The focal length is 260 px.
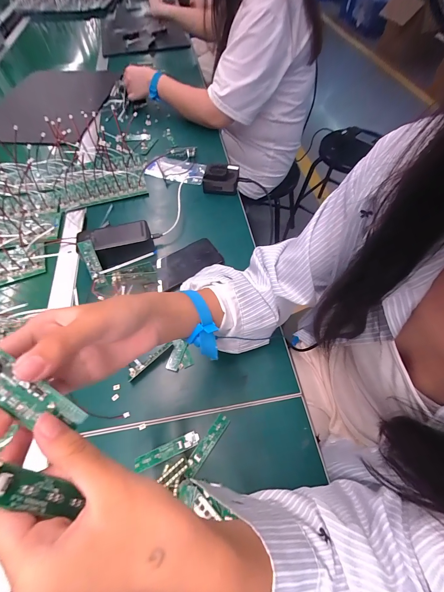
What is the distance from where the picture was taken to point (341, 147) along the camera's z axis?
3.823 ft

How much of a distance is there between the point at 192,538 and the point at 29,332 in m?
0.16

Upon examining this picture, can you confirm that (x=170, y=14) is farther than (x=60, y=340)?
Yes

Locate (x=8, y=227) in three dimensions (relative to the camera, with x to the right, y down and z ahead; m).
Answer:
(-0.422, -0.134, 0.523)

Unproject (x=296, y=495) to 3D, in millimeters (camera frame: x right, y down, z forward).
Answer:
(71, 191, 253)

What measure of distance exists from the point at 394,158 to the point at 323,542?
0.32 m

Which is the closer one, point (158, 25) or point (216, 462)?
point (216, 462)

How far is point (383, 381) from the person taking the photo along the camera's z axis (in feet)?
0.98

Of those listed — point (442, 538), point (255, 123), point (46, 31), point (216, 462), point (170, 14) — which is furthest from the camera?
point (46, 31)

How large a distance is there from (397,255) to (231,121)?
698mm

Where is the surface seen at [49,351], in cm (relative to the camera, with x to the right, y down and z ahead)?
(-10.1, 3.2, 15.4)

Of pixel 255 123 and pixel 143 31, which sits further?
pixel 143 31

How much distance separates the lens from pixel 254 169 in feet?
2.87

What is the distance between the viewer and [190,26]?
102.9 centimetres

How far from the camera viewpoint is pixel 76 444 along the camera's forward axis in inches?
5.66

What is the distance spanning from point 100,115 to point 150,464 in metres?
0.89

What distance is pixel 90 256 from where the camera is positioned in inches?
18.06

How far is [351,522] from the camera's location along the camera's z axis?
0.752 feet

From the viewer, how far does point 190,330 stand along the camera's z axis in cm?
28.3

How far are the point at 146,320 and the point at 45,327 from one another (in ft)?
0.23

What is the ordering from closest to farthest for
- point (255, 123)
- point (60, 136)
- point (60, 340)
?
point (60, 340), point (60, 136), point (255, 123)

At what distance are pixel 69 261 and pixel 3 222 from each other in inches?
6.16

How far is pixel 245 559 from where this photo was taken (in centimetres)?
15.5
